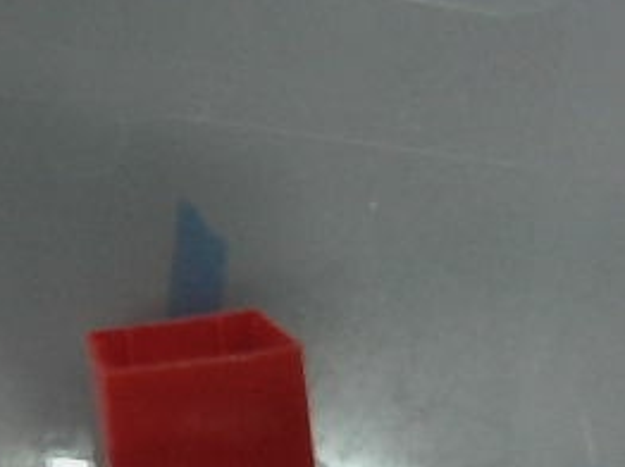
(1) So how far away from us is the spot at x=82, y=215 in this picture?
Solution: The range from the camera to the spot at x=82, y=215 is 19.3 centimetres.
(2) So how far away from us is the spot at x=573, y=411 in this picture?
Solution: The range from the camera to the spot at x=573, y=411 is 22.4 centimetres.
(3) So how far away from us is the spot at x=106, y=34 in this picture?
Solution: The range from the camera to the spot at x=106, y=34 is 19.1 centimetres.
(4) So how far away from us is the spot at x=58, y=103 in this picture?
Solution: The range from the camera to the spot at x=58, y=103 is 19.0 centimetres.
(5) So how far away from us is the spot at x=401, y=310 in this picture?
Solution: The range from the camera to the spot at x=401, y=310 is 21.2 centimetres.
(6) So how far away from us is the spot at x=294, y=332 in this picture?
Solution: The range from the camera to the spot at x=294, y=332 is 20.7 centimetres.
